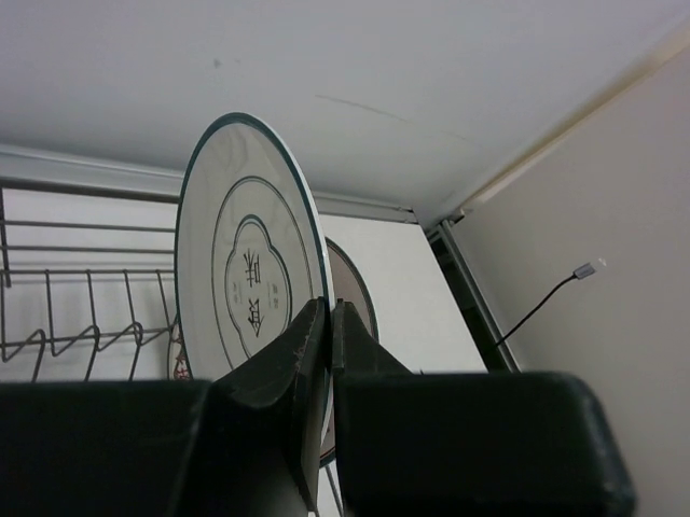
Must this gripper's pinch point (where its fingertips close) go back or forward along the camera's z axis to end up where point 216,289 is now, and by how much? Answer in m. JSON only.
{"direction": "forward", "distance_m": 0.054}

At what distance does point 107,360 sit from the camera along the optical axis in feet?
1.201

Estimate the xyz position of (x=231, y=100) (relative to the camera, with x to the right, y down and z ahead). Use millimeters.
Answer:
(-139, -187, 496)

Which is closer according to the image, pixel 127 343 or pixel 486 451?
pixel 486 451

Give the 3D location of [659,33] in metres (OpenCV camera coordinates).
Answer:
(0.506, -0.367, 0.683)

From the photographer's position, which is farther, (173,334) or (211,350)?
(173,334)

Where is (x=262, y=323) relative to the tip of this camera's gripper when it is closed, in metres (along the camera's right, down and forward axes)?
(-0.030, 0.009, 0.033)

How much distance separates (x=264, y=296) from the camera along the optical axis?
18.1cm

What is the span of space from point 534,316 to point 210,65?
755 mm

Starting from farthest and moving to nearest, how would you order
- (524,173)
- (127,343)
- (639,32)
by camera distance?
(524,173) → (639,32) → (127,343)

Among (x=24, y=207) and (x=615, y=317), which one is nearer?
(x=24, y=207)

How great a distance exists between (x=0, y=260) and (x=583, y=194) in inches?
34.78

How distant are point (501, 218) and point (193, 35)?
729 millimetres

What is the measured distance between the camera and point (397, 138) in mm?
678

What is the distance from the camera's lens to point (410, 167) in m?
0.772

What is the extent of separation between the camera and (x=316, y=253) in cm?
15.5

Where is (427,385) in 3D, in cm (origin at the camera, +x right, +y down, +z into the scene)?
(0.6, 1.0, 3.4)

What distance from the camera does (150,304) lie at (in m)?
0.413

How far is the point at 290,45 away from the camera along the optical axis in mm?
462

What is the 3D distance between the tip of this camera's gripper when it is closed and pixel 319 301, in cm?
0.6

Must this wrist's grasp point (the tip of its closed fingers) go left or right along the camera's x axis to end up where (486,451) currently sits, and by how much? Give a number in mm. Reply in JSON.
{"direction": "right", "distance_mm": 17}

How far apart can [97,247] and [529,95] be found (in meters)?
0.678

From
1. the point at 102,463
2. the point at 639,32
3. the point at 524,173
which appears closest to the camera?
the point at 102,463

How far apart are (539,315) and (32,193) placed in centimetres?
85.4

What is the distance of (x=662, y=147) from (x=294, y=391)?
2.849 feet

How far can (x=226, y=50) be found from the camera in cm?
43.8

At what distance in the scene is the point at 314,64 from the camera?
1.624 ft
